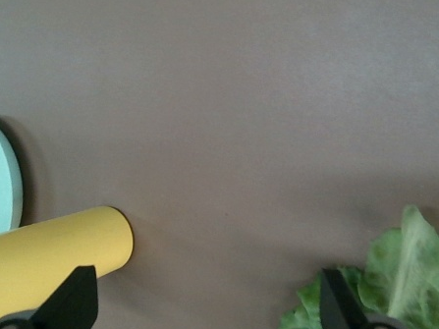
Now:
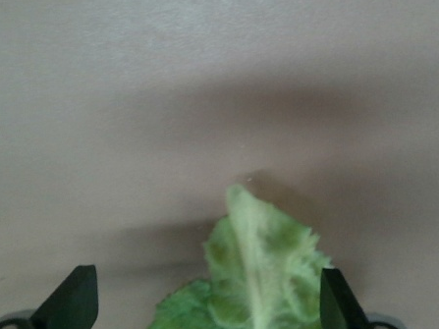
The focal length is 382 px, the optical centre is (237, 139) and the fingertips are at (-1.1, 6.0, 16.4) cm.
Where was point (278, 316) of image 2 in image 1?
[408, 314]
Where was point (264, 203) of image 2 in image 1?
[429, 225]
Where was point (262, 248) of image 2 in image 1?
[416, 255]
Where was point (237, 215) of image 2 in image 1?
[408, 225]
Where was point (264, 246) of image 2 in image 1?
[418, 254]
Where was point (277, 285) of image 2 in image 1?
[417, 288]
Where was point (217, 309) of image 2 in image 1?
[362, 292]
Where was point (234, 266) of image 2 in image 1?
[388, 264]
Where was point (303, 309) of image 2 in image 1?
[430, 317]
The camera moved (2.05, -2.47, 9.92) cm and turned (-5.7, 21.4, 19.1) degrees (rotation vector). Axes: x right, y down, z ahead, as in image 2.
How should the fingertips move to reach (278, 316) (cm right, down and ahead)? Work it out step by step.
Match in image 1: (408, 314)
Lens distortion: small
With the camera's turn undone = (408, 314) rotated by (5.7, -21.4, -19.1) degrees = (289, 221)
Shift in y = 221 - 316 = -95 px
Pixels from centre = 221 - 139 = 82 px
Depth = (focal length × move down - pixels from centre × move ahead) / shift = (382 × (-2.47) - 82 × 9.92) / (-95) = (-943.54 - 813.44) / (-95) = -1756.98 / (-95) = 18.5 cm
Right of the camera = (x - centre x) × depth / focal length = (278 - 237) × 18.5 / 382 = 2.0 cm
Down from the camera = (y - centre y) × depth / focal length = (316 - 139) × 18.5 / 382 = 8.6 cm
From the fingertips = (right, down, depth) - fingertips = (2.0, 8.6, 18.5) - (-1.1, 6.0, 16.4) = (3.1, 2.6, 2.1) cm
Between the fingers? no
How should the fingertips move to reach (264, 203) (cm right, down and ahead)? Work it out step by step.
Match in image 1: (429, 225)
Lens distortion: small
With the camera's turn undone = (429, 225) rotated by (5.7, -21.4, -19.1) degrees = (282, 142)
Shift in y = 142 - 203 = -61 px
Pixels from centre = 142 - 139 = 3 px
Depth = (focal length × move down - pixels from centre × move ahead) / shift = (382 × (-2.47) - 3 × 9.92) / (-61) = (-943.54 - 29.76) / (-61) = -973.3 / (-61) = 16.0 cm
Right of the camera = (x - centre x) × depth / focal length = (264 - 237) × 16.0 / 382 = 1.1 cm
Down from the camera = (y - centre y) × depth / focal length = (203 - 139) × 16.0 / 382 = 2.7 cm
From the fingertips = (right, down, depth) - fingertips = (1.1, 2.7, 16.0) - (-1.1, 6.0, 16.4) = (2.2, -3.3, -0.4) cm
Between the fingers? no
